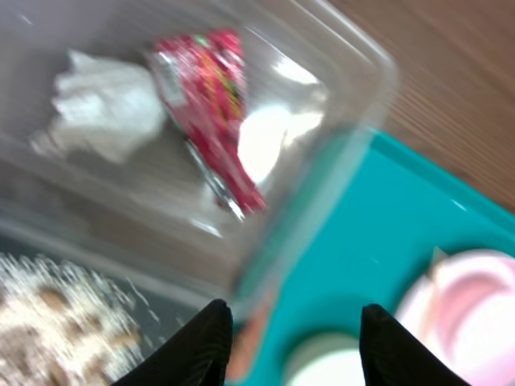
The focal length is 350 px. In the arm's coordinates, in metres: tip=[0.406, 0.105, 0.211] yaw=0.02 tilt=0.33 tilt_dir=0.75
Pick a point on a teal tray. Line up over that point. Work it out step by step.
Teal tray: pixel (378, 208)
Spot straight below the gripper: (238, 188)
Error right in the image ≈ 0.135 m
Error up in the image ≈ -0.036 m
Image right, in the arm's axes = (cos(yaw), sin(yaw)) = (cos(0.02), sin(0.02)) = (1.000, 0.020)
Image up, in the arm's axes = (-sin(yaw), cos(yaw)) = (-0.020, 1.000)
Move = error right × image right + error up × image up = 0.135 × (1.000, 0.020) + (-0.036) × (-0.020, 1.000) = (0.136, -0.033) m
New position = tip + move = (0.406, 0.105) + (0.136, -0.033) = (0.542, 0.072) m
Distance to move = √(0.136² + (-0.033)²) = 0.140 m
Already lined up (within 0.02 m)? 0.140 ≥ 0.02, so no
